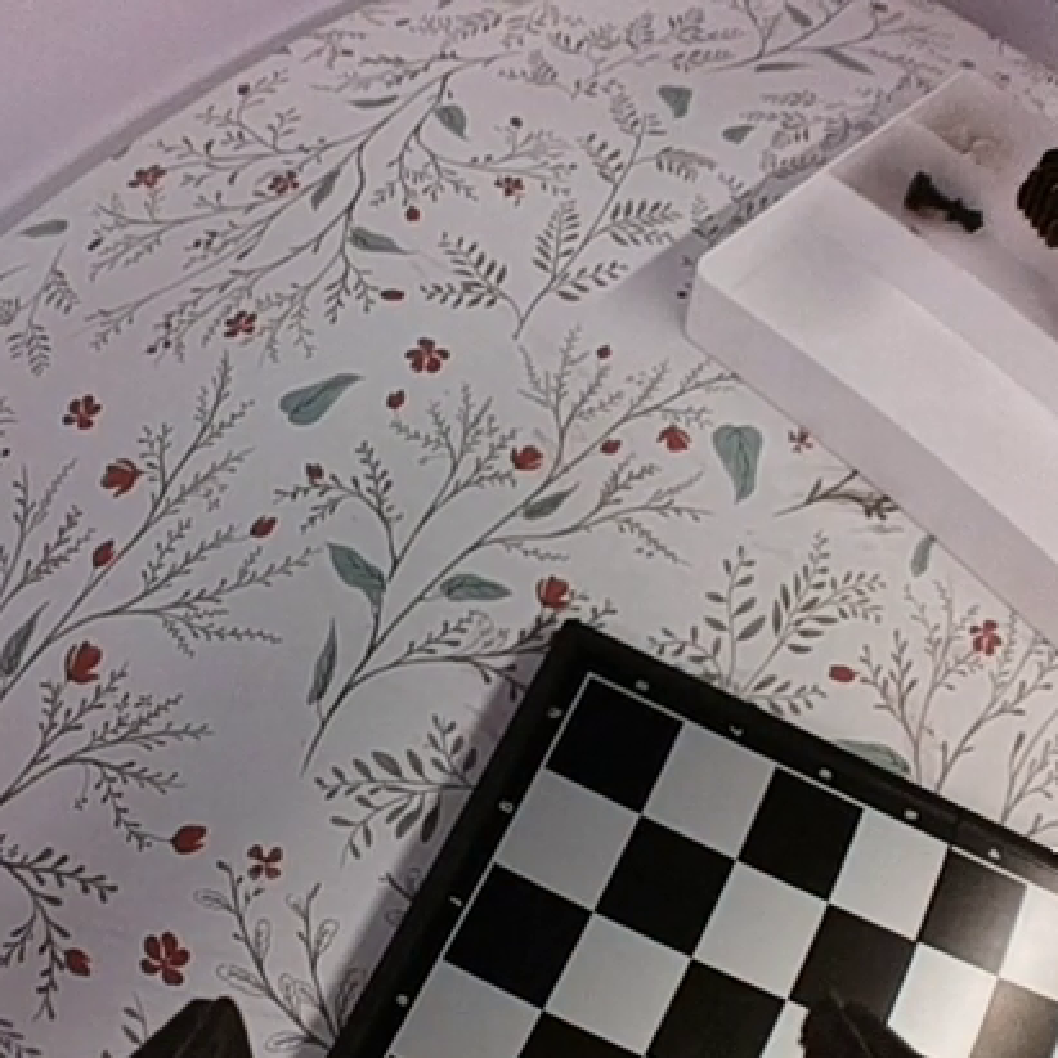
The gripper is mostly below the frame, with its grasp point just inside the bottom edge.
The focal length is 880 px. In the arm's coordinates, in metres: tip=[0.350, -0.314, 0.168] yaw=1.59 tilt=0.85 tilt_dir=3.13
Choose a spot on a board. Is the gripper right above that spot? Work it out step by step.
Board: pixel (567, 1056)
Going straight down, the gripper lands at: (507, 1000)
Error right in the picture ≈ 0.018 m
Error up in the picture ≈ -0.016 m
Picture right, in the arm's axes = (cos(yaw), sin(yaw)) = (cos(1.59), sin(1.59)) = (-0.019, 1.000)
Picture up, in the arm's axes = (-sin(yaw), cos(yaw)) = (-1.000, -0.019)
Move = error right × picture right + error up × picture up = 0.018 × (-0.019, 1.000) + (-0.016) × (-1.000, -0.019) = (0.016, 0.018) m
Goal = tip + move = (0.350, -0.314) + (0.016, 0.018) = (0.366, -0.296) m
Distance to move = √(0.016² + 0.018²) = 0.024 m
Lined up (within 0.02 m)? 0.024 ≥ 0.02, so no
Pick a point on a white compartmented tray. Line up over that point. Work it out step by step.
White compartmented tray: pixel (917, 341)
Going straight down, the gripper lands at: (507, 1000)
Error right in the picture ≈ 0.175 m
Error up in the picture ≈ 0.249 m
Picture right, in the arm's axes = (cos(yaw), sin(yaw)) = (cos(1.59), sin(1.59)) = (-0.019, 1.000)
Picture up, in the arm's axes = (-sin(yaw), cos(yaw)) = (-1.000, -0.019)
Move = error right × picture right + error up × picture up = 0.175 × (-0.019, 1.000) + 0.249 × (-1.000, -0.019) = (-0.252, 0.170) m
Goal = tip + move = (0.350, -0.314) + (-0.252, 0.170) = (0.098, -0.144) m
Distance to move = √((-0.252)² + 0.170²) = 0.304 m
Lined up to begin with (within 0.02 m)? 0.304 ≥ 0.02, so no
